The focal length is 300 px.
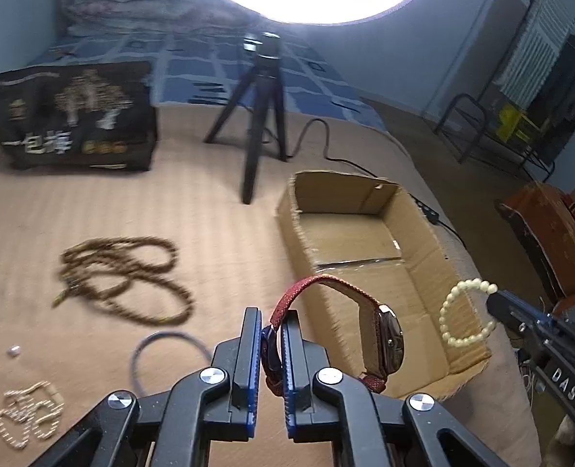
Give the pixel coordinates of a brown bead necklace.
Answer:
[122,275]

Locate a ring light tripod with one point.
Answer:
[258,129]

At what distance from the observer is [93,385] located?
180 mm

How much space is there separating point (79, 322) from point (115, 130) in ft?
0.706

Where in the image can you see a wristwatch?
(384, 341)

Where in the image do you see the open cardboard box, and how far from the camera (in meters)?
(370, 200), 0.389 meters

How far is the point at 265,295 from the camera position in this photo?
0.288 metres

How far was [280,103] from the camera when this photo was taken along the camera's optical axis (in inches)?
14.12

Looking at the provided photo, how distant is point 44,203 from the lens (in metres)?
0.266

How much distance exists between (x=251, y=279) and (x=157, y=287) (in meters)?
0.094

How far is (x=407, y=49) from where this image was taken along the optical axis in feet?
4.978

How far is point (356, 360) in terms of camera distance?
26.0 centimetres

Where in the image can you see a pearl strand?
(25, 413)

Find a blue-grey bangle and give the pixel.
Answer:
(158, 355)

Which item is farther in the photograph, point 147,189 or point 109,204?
point 147,189

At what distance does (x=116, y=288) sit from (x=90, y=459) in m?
0.223

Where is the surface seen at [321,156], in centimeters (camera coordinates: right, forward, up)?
(5.8, 48.5, 12.8)

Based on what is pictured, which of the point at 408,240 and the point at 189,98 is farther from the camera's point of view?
the point at 189,98

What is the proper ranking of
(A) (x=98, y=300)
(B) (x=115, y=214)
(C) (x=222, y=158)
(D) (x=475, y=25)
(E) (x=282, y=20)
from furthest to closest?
(D) (x=475, y=25) > (C) (x=222, y=158) > (B) (x=115, y=214) > (E) (x=282, y=20) > (A) (x=98, y=300)

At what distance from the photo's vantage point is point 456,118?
1.959 meters

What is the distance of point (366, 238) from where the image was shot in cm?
37.5

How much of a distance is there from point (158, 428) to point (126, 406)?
1.0cm

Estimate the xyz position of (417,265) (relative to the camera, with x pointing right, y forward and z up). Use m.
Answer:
(0.165, 0.352, -0.039)
